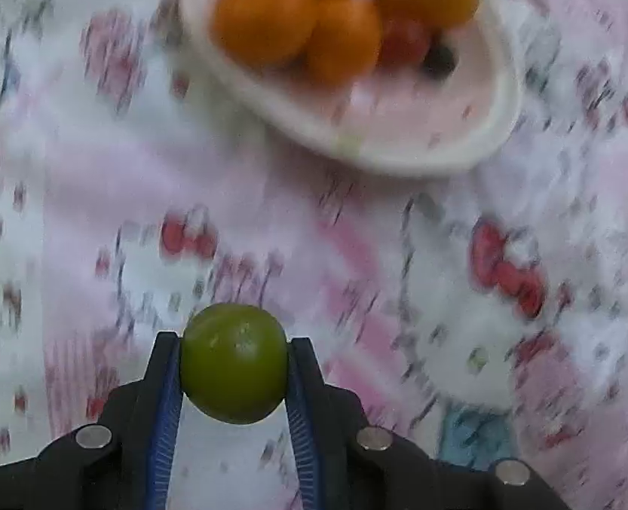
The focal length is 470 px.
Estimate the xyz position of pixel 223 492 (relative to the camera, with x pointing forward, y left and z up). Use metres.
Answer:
(0.164, 0.032, -0.094)

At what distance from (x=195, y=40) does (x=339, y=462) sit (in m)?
0.172

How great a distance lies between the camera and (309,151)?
21.3 cm

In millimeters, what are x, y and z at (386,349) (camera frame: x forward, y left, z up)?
(205, -33, -42)

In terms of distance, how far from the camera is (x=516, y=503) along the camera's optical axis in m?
0.065

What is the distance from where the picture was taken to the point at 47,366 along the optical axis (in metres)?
0.149

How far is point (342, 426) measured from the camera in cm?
8.7

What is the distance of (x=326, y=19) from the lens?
191 mm

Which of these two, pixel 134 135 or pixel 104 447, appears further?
pixel 134 135

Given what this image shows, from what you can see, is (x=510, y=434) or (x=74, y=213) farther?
(x=510, y=434)

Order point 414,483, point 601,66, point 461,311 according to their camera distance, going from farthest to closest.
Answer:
point 601,66
point 461,311
point 414,483

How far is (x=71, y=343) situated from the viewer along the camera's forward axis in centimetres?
15.5

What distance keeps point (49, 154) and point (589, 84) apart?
1.173ft

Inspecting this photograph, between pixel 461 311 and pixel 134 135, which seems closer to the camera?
pixel 134 135

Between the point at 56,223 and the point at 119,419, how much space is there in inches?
4.40

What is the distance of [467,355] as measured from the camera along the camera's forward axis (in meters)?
0.215

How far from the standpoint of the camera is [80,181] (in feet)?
0.557

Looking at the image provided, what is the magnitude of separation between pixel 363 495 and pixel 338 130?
0.165 meters

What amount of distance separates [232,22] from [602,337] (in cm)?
25.6

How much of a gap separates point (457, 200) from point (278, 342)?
0.152m

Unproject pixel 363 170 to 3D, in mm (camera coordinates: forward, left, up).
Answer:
(223, -24, 40)

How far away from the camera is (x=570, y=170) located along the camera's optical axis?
25.4 cm

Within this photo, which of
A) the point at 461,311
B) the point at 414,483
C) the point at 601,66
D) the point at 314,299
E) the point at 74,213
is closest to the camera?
the point at 414,483
